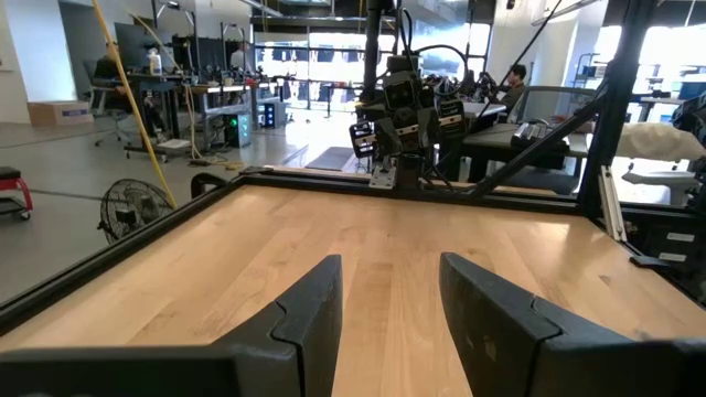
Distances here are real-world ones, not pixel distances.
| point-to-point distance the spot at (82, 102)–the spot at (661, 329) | 665.6 cm |
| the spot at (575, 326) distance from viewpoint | 6.2 cm |
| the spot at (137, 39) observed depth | 400.7 cm |
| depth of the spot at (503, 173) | 73.1 cm |
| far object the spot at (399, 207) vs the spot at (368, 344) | the spot at (399, 207) |
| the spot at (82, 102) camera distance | 517.1 cm |
